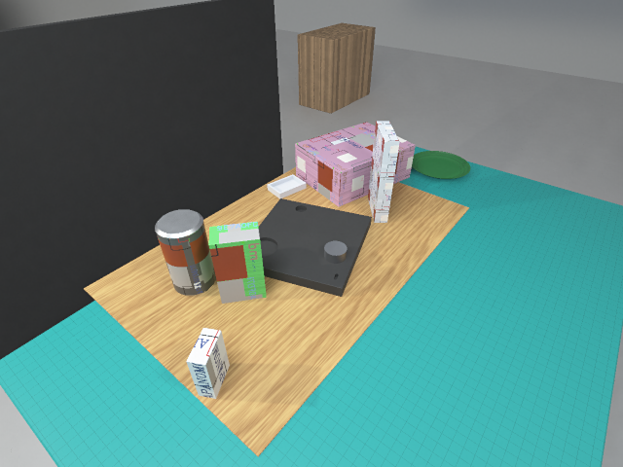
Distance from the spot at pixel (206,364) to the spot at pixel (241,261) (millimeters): 156
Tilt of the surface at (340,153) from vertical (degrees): 90
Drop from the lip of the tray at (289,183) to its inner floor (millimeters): 9
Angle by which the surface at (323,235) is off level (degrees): 0
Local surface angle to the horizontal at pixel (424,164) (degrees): 1
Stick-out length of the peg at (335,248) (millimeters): 17
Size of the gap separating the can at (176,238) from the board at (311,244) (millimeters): 32
